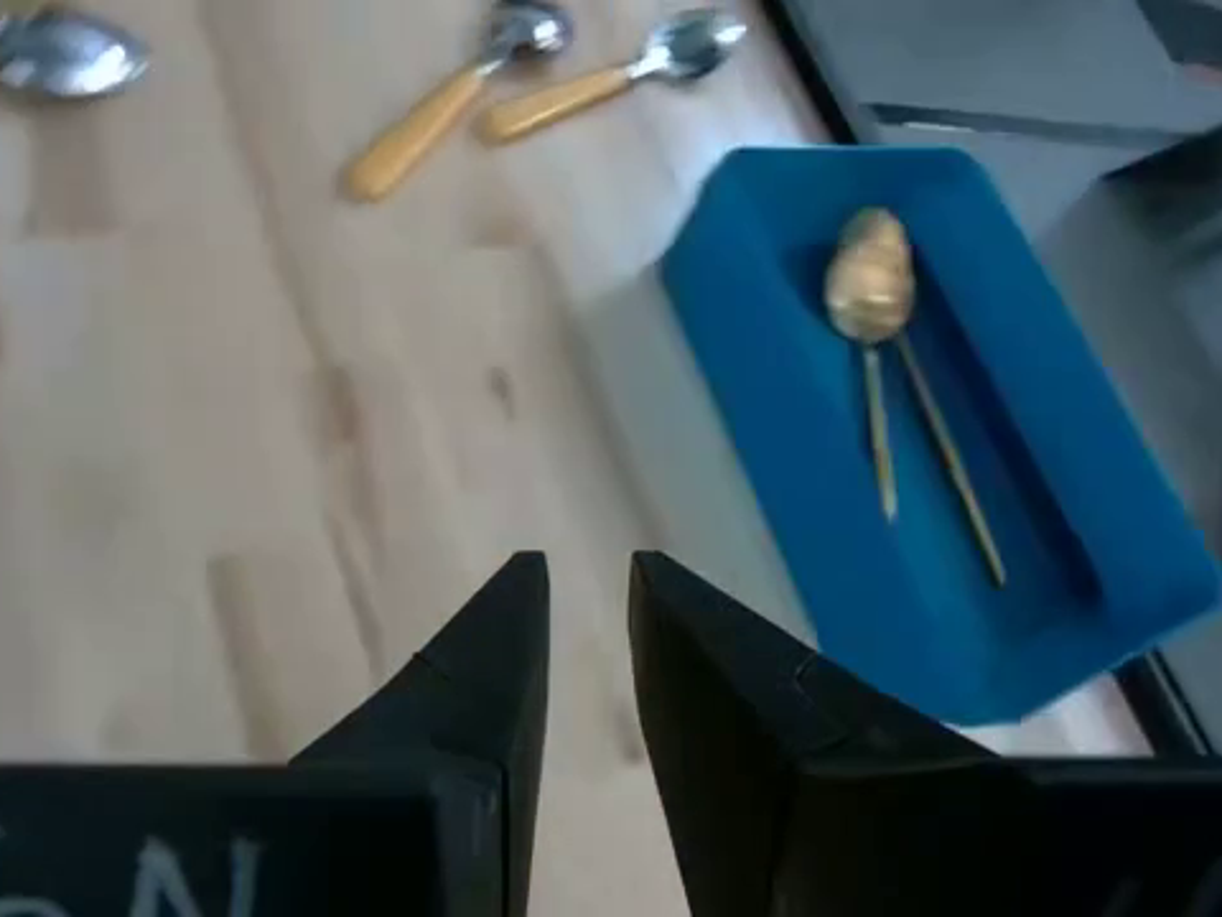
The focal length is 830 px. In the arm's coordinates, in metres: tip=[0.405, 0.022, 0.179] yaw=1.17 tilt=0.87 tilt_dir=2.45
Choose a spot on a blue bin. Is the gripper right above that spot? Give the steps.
Blue bin: pixel (1111, 523)
Where the gripper would land: (374, 753)
Error right in the picture ≈ 0.352 m
Error up in the picture ≈ 0.119 m
Picture right, in the arm's axes = (cos(yaw), sin(yaw)) = (cos(1.17), sin(1.17)) = (0.390, 0.921)
Picture up, in the arm's axes = (-sin(yaw), cos(yaw)) = (-0.921, 0.390)
Move = error right * picture right + error up * picture up = 0.352 * (0.390, 0.921) + 0.119 * (-0.921, 0.390) = (0.028, 0.371) m
New position = tip + move = (0.405, 0.022) + (0.028, 0.371) = (0.433, 0.393) m
Distance to move = sqrt(0.028^2 + 0.371^2) = 0.372 m
Lined up (within 0.02 m)? 0.372 >= 0.02, so no
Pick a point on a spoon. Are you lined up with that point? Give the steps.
Spoon: pixel (693, 42)
Where the gripper would land: (374, 753)
Error right in the picture ≈ 0.142 m
Error up in the picture ≈ 0.375 m
Picture right, in the arm's axes = (cos(yaw), sin(yaw)) = (cos(1.17), sin(1.17)) = (0.390, 0.921)
Picture up, in the arm's axes = (-sin(yaw), cos(yaw)) = (-0.921, 0.390)
Move = error right * picture right + error up * picture up = 0.142 * (0.390, 0.921) + 0.375 * (-0.921, 0.390) = (-0.290, 0.277) m
New position = tip + move = (0.405, 0.022) + (-0.290, 0.277) = (0.115, 0.299) m
Distance to move = sqrt((-0.290)^2 + 0.277^2) = 0.401 m
Lined up (within 0.02 m)? 0.401 >= 0.02, so no
